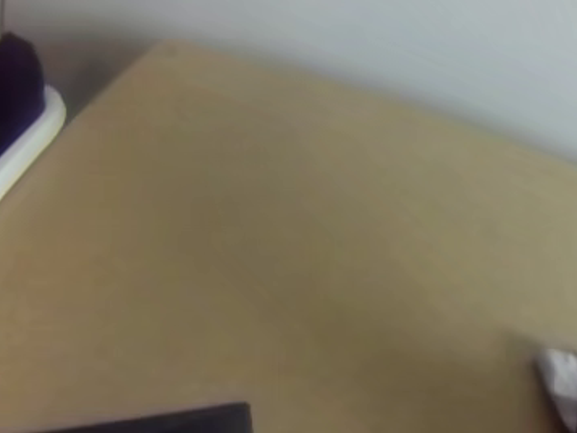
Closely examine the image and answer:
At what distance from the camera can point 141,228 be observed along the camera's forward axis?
0.368m

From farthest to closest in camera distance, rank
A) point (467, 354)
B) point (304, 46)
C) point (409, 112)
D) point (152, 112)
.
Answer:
point (304, 46) > point (409, 112) > point (152, 112) > point (467, 354)

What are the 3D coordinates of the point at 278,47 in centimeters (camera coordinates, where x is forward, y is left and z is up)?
(66.1, 1.8, 20.5)

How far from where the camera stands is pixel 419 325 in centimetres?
33.8

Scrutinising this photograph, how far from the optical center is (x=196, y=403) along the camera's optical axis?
11.06 inches

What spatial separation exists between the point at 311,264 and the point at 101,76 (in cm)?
55.6

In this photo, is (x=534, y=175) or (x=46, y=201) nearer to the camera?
(x=46, y=201)

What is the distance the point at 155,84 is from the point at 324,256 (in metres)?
0.251

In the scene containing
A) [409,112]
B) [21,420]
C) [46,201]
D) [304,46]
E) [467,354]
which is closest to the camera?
[21,420]

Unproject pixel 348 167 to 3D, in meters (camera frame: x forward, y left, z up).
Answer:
(0.448, -0.047, 0.040)

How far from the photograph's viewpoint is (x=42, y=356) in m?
0.288

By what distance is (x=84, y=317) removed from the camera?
12.28 inches

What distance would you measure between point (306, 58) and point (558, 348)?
0.459 m

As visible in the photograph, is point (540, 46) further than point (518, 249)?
Yes

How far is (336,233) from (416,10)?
0.324m

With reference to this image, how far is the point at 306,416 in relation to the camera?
283 mm

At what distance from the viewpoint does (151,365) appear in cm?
29.4

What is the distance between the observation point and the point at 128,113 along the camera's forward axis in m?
0.464

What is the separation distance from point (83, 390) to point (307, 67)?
0.493m

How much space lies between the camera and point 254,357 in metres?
0.307

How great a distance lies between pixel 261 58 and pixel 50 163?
344 mm

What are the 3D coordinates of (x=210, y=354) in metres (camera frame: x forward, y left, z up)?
(0.305, 0.045, -0.076)

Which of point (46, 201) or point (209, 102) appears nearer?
point (46, 201)
